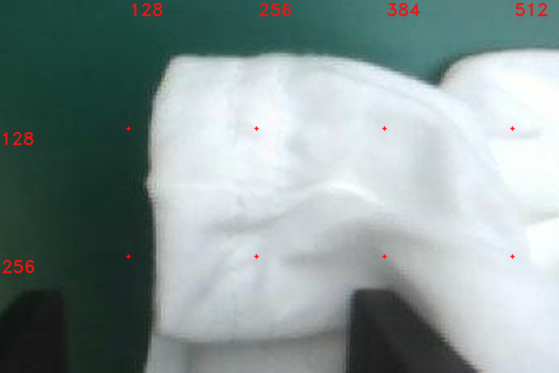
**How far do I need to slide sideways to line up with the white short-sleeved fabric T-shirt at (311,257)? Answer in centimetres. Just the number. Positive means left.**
-1.5

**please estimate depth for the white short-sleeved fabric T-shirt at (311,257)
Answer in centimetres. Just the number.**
12.4

